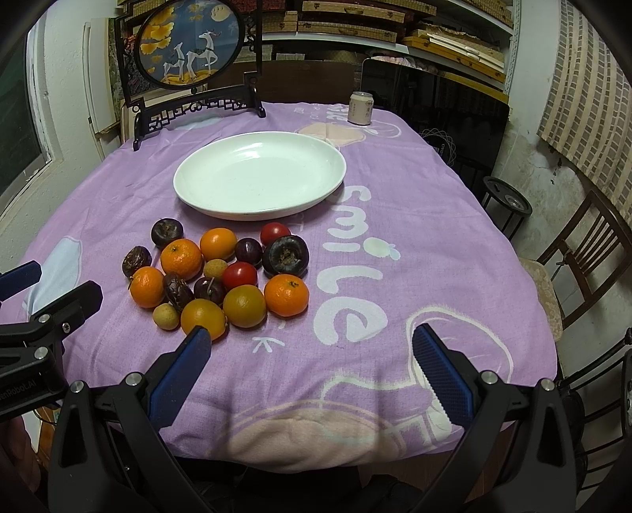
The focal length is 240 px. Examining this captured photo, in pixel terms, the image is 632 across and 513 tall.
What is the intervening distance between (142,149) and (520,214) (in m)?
1.606

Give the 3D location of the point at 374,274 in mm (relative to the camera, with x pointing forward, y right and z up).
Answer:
(243, 63, -17)

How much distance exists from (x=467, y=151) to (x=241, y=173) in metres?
1.420

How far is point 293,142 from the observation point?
40.6 cm

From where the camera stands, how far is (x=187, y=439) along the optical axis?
12.4cm

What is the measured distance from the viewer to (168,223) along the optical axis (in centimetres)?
24.8

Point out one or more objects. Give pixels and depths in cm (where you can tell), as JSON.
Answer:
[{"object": "drink can", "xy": [360, 107], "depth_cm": 53.8}, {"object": "black stand", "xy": [189, 51]}, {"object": "white plate", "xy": [324, 193]}]

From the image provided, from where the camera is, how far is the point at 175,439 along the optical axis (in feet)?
0.396

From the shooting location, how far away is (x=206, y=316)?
0.173m

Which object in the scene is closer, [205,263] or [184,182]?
[205,263]

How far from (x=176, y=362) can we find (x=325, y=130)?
566 millimetres

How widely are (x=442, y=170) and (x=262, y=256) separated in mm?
388

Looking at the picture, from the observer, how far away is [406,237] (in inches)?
11.01

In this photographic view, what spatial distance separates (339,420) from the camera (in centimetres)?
14.4

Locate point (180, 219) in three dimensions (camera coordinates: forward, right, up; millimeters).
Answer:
(282, -173, 50)

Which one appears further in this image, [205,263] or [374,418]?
[205,263]

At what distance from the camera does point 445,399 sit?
0.229 feet

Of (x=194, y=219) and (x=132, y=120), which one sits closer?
(x=194, y=219)
